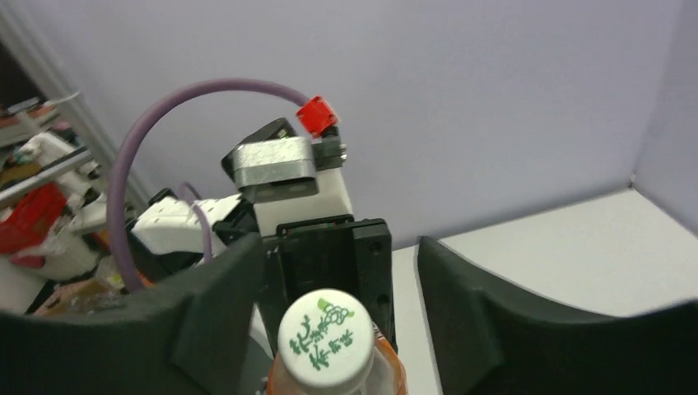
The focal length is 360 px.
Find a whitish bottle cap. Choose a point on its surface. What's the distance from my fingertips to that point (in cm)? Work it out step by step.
Where the fingertips would meet: at (339, 240), depth ~ 14.9 cm
Whitish bottle cap: at (326, 329), depth ~ 10.8 cm
Ahead = object depth - fingertip depth = 10.8 - 14.9 = -4.1 cm
Right of the fingertips ~ -0.3 cm
Down from the fingertips ~ 2.2 cm
Total distance = sqrt(ahead**2 + right**2 + down**2) = sqrt((-4.1)**2 + (-0.3)**2 + 2.2**2) = 4.7 cm
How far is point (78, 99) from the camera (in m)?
0.584
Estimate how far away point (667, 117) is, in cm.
68.9
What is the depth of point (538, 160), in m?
0.763
